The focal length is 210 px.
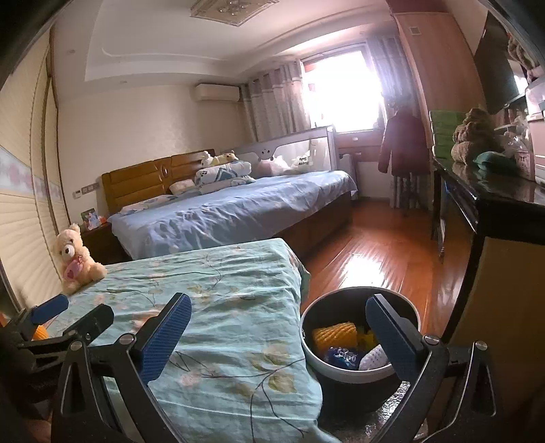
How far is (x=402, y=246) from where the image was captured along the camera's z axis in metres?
1.379

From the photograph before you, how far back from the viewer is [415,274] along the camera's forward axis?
1.029 metres

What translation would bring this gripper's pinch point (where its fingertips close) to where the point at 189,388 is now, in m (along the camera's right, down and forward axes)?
(-0.104, 0.145, 0.053)

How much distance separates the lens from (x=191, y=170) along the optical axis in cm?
278.8

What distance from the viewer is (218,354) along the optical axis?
9.21 inches

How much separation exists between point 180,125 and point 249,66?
141.3 centimetres

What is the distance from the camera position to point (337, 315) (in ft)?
1.271

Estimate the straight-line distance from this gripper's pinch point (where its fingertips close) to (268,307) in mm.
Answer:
207

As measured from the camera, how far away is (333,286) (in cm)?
112.2

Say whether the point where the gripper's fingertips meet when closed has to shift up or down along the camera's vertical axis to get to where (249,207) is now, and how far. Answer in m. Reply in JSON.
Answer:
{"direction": "up", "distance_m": 0.164}

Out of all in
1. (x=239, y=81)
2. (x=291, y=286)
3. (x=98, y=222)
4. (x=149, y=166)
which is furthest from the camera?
(x=239, y=81)

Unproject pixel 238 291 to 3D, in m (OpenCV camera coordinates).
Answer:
(-0.071, 0.106, 0.377)

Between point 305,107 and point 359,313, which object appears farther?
point 305,107

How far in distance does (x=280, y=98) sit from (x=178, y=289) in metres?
3.189

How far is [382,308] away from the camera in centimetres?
9.3

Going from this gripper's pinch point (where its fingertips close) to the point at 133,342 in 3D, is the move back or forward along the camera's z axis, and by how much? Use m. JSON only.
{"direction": "back", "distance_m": 0.066}

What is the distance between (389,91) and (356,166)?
43.96 inches

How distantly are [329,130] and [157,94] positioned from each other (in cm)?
248.5

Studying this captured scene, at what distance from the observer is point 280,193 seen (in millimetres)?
1184

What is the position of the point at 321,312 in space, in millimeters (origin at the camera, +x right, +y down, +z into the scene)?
(83, 148, 369)

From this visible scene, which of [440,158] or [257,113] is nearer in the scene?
[440,158]

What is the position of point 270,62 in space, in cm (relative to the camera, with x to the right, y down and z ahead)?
(-9.4, -259.2, 238.1)

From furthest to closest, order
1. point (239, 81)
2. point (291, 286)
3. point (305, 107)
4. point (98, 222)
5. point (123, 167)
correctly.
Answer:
point (239, 81), point (305, 107), point (123, 167), point (98, 222), point (291, 286)

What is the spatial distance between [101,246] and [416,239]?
10.047 ft

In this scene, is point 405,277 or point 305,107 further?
point 305,107

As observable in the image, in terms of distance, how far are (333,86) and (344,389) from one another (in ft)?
10.546

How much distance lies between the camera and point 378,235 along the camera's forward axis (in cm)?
163.4
